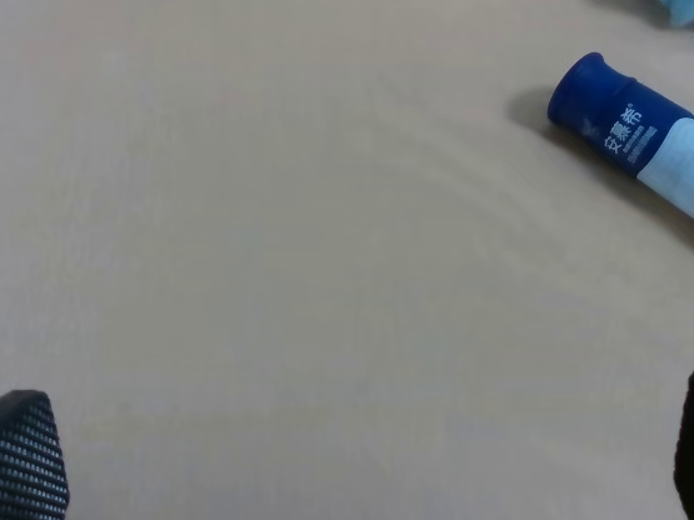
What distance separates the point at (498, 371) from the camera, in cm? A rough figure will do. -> 40 cm
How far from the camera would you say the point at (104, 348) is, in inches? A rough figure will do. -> 16 in
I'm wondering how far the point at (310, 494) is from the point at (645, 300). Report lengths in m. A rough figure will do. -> 0.22 m
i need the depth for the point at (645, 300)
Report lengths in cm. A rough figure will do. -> 43 cm
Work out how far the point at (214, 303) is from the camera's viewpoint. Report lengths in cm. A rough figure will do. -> 42 cm
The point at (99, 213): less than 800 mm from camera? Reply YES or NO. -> YES
